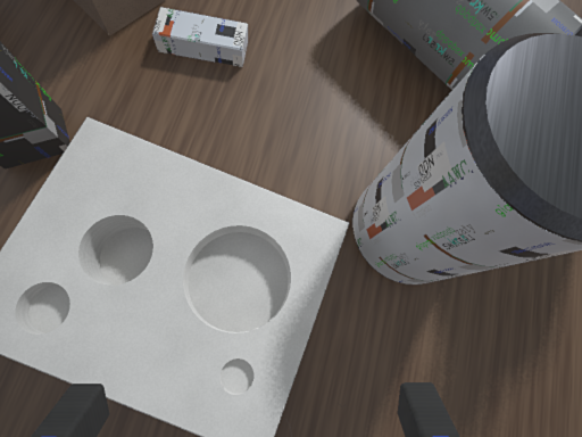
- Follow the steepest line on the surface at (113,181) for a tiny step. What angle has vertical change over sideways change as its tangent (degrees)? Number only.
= 0
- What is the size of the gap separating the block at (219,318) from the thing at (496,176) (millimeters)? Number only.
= 13
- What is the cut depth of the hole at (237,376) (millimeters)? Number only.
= 4
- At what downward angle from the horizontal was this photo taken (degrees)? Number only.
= 73
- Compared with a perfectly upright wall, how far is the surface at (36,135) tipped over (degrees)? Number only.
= 0
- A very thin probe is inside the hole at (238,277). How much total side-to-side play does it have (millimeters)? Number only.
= 47
